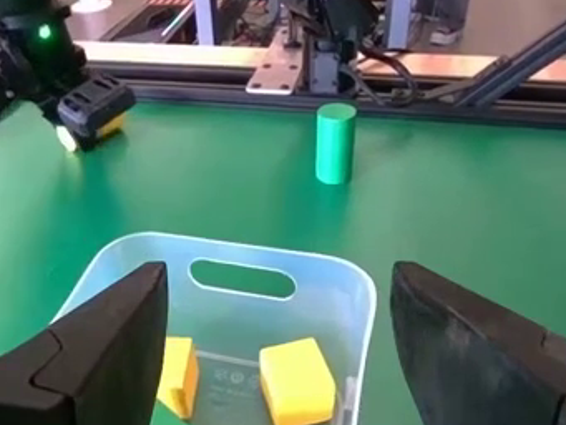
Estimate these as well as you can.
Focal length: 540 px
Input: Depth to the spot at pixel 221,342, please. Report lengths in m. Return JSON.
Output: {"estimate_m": 0.308}
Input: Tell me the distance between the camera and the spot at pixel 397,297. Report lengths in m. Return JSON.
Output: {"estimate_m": 0.105}
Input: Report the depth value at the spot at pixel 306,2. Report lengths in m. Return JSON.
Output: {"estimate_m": 0.476}
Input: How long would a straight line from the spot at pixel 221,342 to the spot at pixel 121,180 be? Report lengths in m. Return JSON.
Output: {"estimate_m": 0.215}
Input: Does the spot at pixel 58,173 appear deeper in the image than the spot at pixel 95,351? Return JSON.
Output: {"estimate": true}
